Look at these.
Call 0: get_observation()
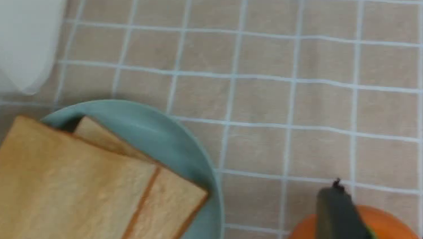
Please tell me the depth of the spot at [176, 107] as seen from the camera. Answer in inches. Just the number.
16.5
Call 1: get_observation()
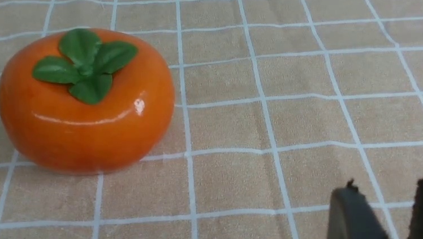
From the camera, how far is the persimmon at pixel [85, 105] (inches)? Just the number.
9.4
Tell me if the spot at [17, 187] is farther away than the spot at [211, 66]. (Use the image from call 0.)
no
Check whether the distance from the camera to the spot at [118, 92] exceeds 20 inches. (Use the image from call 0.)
no
